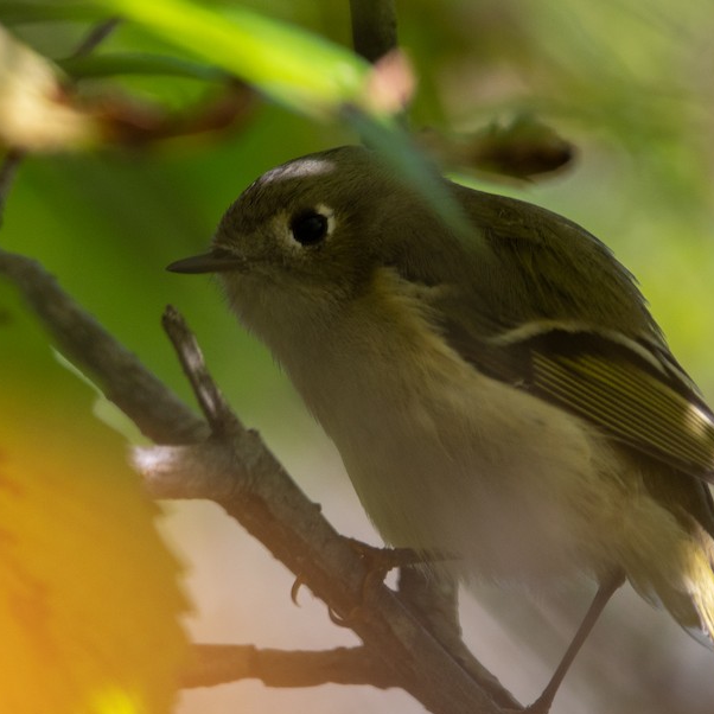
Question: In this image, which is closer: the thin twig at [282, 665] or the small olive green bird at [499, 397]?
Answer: the thin twig

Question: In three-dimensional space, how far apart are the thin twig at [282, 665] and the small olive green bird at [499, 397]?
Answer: 5.3 cm

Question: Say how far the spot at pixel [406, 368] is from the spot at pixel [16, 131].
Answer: 11.0 cm

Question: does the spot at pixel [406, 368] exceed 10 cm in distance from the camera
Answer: yes

